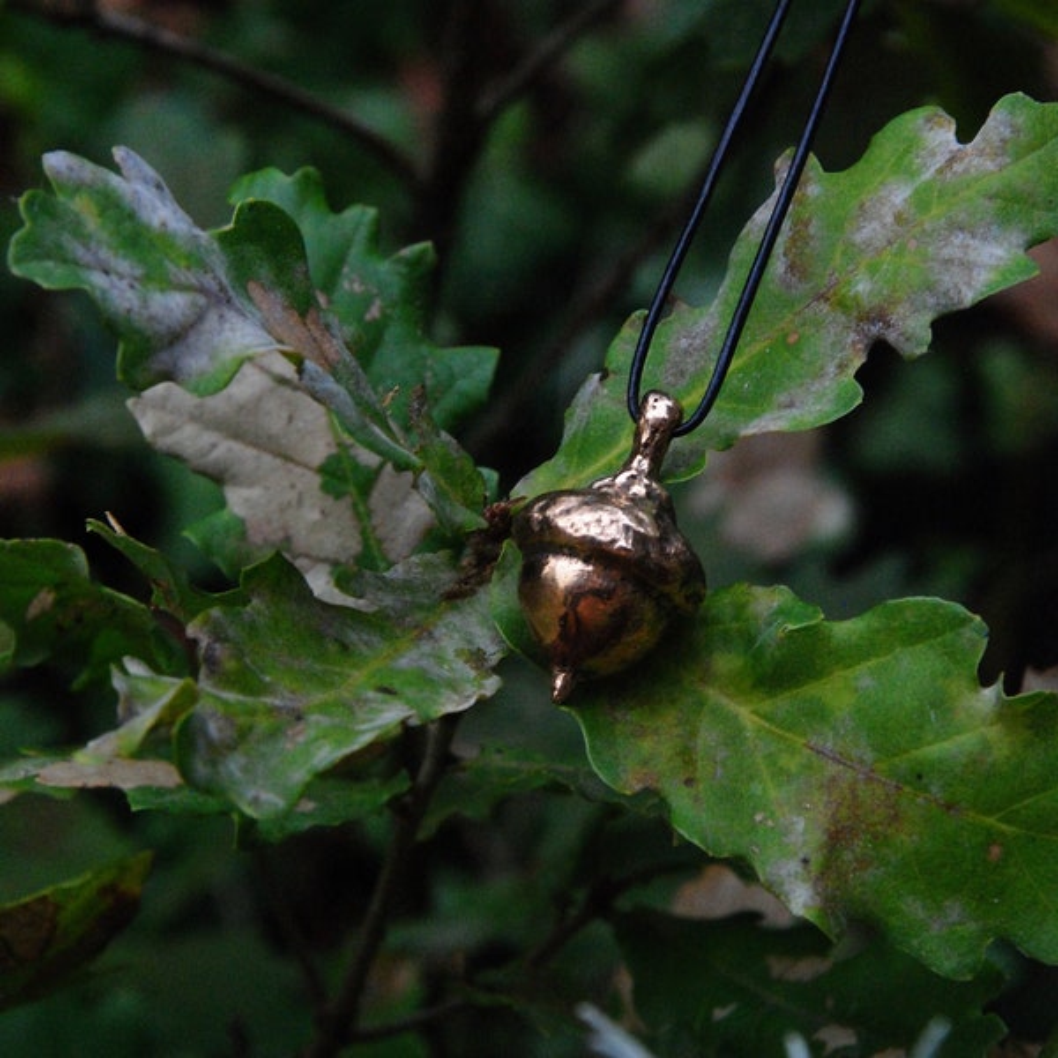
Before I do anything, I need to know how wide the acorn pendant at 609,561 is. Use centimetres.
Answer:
I'd say 2.3 centimetres.
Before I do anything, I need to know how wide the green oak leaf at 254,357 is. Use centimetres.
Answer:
I'd say 3.3 centimetres.
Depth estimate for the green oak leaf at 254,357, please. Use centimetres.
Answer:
It's roughly 28.3 centimetres from the lens.
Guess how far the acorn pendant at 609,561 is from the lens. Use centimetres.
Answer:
Roughly 26.3 centimetres from the viewpoint.
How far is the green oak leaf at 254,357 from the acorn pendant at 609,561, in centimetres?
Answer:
Looks like 5.2 centimetres.
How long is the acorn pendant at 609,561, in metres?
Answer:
0.036 metres, roughly.
